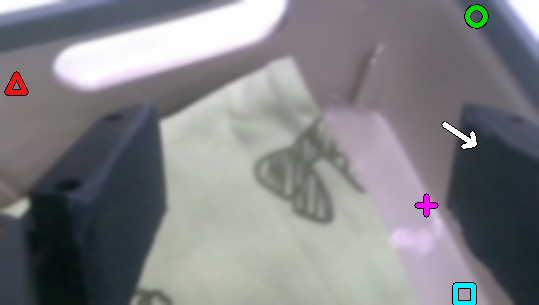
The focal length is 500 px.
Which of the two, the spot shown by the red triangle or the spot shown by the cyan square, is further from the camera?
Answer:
spot shown by the cyan square
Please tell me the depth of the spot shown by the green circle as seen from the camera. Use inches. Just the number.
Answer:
6.5
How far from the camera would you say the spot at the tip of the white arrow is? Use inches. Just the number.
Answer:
3.9
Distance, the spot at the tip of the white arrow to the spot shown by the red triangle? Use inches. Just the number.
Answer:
5.5
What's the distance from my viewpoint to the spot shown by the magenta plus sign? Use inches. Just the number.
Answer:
8.4
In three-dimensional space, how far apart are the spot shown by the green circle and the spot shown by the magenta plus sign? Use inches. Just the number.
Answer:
3.3
